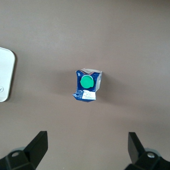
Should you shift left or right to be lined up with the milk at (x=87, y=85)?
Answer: Left
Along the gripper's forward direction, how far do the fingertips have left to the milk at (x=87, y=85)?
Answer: 19.6 centimetres
